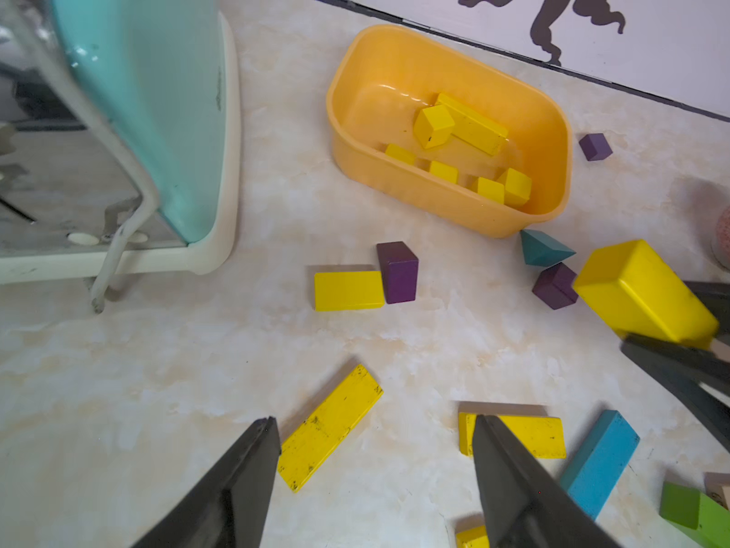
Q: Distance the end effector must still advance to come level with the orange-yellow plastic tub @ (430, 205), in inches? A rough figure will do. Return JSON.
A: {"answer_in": 9}
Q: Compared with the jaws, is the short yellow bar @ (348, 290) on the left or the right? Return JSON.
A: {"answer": "left"}
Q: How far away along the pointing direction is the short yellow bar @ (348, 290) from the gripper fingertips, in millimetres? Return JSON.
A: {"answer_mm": 166}
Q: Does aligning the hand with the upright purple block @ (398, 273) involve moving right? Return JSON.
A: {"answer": true}
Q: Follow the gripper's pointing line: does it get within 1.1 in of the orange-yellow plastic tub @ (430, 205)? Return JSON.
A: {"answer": false}
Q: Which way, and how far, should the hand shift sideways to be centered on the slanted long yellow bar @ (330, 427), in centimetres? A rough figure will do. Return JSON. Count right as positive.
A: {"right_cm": -3}
